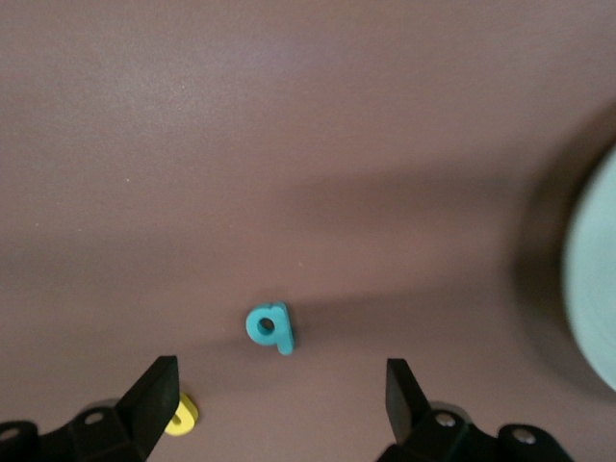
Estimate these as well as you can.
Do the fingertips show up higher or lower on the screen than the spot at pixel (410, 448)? higher
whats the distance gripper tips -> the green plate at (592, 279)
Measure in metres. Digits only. 0.175
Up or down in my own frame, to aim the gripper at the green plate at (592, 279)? up
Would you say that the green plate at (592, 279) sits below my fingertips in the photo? no
